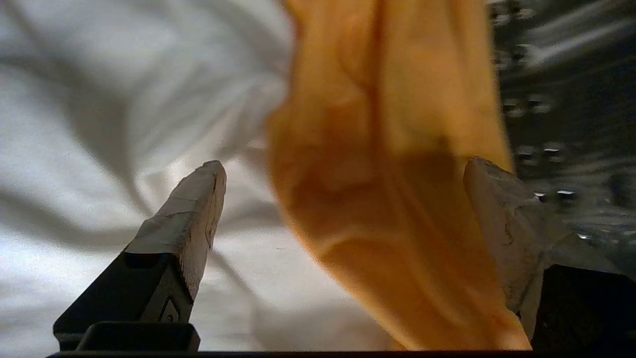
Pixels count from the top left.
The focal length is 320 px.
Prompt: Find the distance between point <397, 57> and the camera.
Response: Point <397, 57> sits about 0.126 metres away.

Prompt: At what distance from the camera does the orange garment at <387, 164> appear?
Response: About 0.134 metres.

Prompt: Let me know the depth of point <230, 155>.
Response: Its depth is about 0.151 metres.

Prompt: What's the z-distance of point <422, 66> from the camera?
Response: Looks like 0.126 metres.

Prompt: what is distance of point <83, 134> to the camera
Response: Around 0.144 metres.

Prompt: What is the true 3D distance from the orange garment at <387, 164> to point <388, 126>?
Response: 0.016 metres or so.

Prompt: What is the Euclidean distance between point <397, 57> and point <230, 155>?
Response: Estimated: 0.085 metres.

